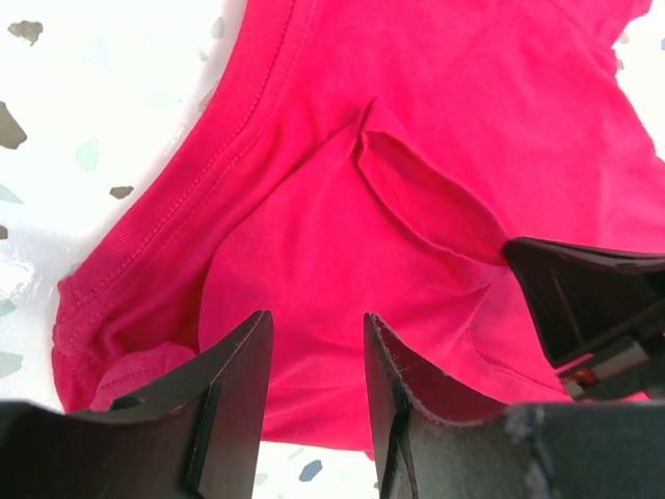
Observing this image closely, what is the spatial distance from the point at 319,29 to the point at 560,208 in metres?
0.232

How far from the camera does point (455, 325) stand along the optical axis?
0.864 feet

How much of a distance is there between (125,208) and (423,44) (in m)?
0.176

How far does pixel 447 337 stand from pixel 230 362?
7.59 inches

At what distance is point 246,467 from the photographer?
0.101 m

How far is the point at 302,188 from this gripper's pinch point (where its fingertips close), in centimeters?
7.6

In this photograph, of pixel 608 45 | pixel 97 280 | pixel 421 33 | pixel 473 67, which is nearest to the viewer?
pixel 97 280

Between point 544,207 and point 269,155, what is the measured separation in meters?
0.222

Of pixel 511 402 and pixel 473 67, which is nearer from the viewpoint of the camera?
pixel 473 67

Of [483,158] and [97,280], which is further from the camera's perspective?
[483,158]

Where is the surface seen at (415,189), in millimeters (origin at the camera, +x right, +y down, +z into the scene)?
(44, -36, 233)

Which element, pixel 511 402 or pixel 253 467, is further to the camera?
pixel 511 402

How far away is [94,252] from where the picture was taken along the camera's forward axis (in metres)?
0.161

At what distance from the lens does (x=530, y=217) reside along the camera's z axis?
0.300 meters

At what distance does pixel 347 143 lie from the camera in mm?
204

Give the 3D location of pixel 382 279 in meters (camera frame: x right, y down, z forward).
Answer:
(0.025, 0.015, 0.233)

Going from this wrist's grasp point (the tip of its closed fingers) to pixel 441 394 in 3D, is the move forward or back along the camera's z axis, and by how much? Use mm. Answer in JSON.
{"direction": "back", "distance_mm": 73}

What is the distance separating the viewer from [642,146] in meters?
0.351

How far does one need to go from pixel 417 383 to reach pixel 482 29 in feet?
0.776

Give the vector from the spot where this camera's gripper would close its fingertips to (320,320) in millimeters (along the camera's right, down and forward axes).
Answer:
(-2, 12, 71)

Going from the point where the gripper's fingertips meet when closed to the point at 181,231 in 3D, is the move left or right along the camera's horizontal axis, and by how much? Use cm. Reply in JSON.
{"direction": "left", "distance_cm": 6.2}

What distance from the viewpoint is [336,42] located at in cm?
19.8

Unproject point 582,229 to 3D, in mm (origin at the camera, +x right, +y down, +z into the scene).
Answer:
(201, -19, 331)

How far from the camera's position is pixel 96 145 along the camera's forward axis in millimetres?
161

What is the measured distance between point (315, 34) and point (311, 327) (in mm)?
146

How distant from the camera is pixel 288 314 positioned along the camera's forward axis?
0.691 ft

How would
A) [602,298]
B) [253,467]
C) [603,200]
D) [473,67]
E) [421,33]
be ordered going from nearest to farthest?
1. [253,467]
2. [602,298]
3. [421,33]
4. [473,67]
5. [603,200]
